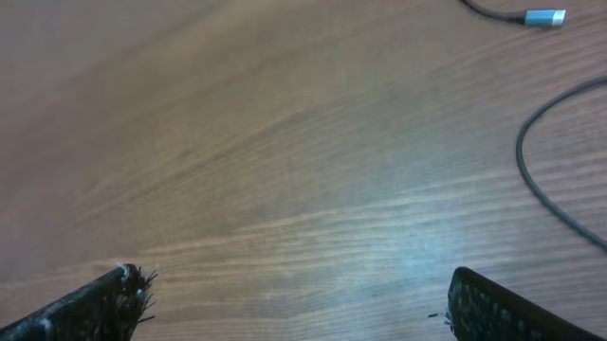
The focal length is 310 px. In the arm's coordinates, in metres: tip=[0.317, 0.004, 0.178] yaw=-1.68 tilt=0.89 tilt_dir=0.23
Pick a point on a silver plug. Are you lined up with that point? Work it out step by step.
Silver plug: pixel (545, 15)
Where the gripper would land if lowered vertically: (384, 291)
Error right in the image ≈ 0.163 m
Error up in the image ≈ 0.228 m
Image right, in the arm's axes = (cos(yaw), sin(yaw)) = (cos(-1.68), sin(-1.68)) = (-0.109, -0.994)
Image up, in the arm's axes = (-sin(yaw), cos(yaw)) = (0.994, -0.109)
Move = error right × image right + error up × image up = 0.163 × (-0.109, -0.994) + 0.228 × (0.994, -0.109) = (0.209, -0.187) m
New position = tip + move = (0.317, 0.004) + (0.209, -0.187) = (0.526, -0.183) m
Distance to move = √(0.209² + (-0.187)²) = 0.280 m
Lined up (within 0.02 m)? 0.280 ≥ 0.02, so no
